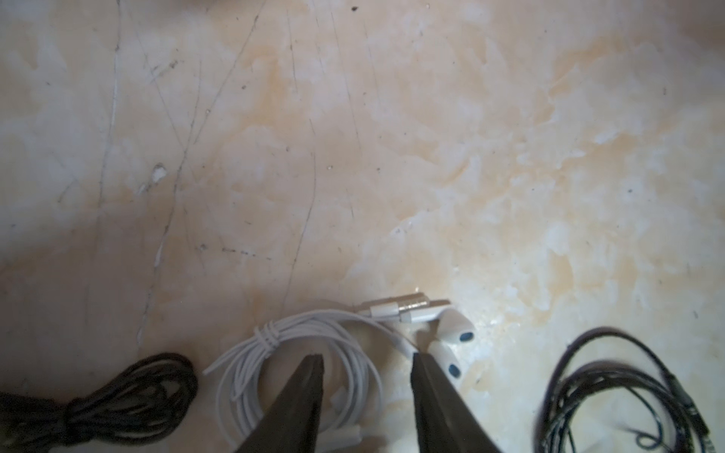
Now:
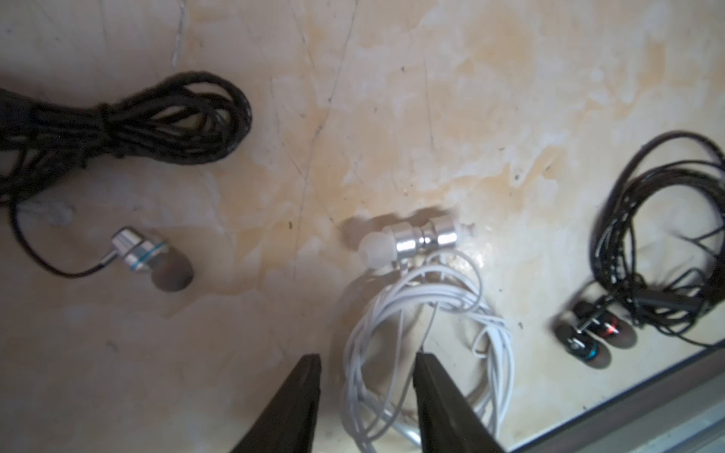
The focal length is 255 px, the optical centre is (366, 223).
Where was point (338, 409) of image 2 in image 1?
out of view
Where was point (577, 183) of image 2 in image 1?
[509, 391]
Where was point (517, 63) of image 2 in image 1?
[436, 293]
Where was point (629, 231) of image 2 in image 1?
[568, 438]
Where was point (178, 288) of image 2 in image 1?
out of view
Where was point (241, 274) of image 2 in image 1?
out of view
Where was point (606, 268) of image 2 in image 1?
out of view
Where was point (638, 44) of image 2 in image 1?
[544, 259]
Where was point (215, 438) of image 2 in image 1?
out of view
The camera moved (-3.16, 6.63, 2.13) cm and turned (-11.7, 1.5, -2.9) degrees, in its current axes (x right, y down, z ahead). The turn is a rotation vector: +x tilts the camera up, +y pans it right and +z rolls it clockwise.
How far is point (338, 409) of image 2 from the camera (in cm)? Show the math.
Same point in image 1: out of view, so can't triangulate
Depth ≈ 10.4 cm
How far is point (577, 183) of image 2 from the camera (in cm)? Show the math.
Same point in image 1: (509, 391)
Lens distortion: small, but non-square pixels can throw off triangulation
Depth ≈ 11.0 cm
